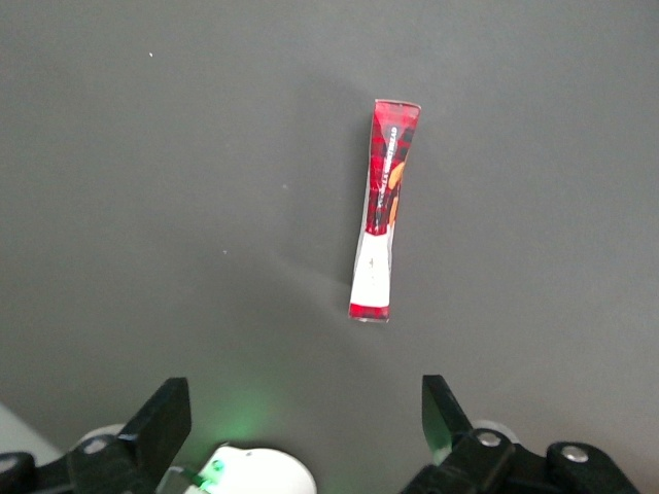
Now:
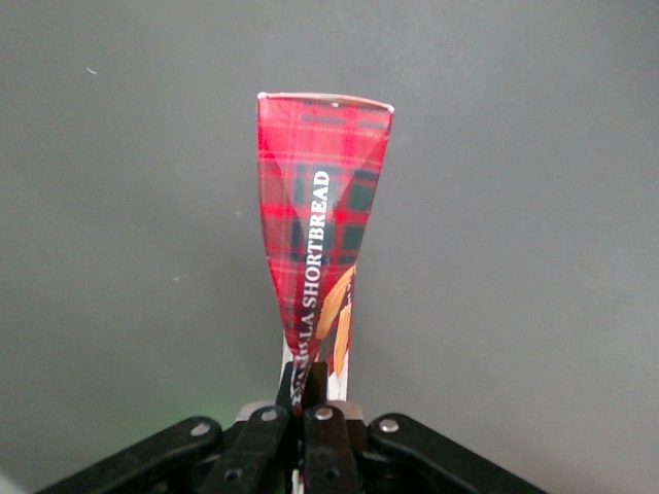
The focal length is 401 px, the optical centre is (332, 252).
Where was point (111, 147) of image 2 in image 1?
[165, 125]
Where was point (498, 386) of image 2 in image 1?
[537, 357]
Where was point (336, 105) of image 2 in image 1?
moved
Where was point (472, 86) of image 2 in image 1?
[510, 59]
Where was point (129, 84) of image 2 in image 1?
[183, 65]
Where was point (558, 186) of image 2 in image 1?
[595, 155]
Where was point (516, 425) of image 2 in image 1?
[555, 397]
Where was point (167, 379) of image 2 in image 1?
[212, 352]
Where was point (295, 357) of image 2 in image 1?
moved
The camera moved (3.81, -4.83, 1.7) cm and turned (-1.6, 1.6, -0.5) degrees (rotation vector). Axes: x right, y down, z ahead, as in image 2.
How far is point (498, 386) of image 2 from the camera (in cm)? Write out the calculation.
In image 1: (537, 357)
Lens distortion: small
Without the rotation = (537, 357) rotated by (1.6, -1.6, 0.5) degrees = (521, 345)
Shift in y = 345 - 386 = -41 px
Pixels from centre = 345 - 252 = 93 px
Depth = (focal length * move down - pixels from centre * move ahead) / shift = (401 * (-4.83) - 93 * 1.7) / (-41) = (-1936.83 - 158.1) / (-41) = -2094.93 / (-41) = 51.1 cm
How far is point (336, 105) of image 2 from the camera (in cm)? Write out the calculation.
In image 1: it moved, so can't triangulate
Estimated depth ~ 11.1 cm
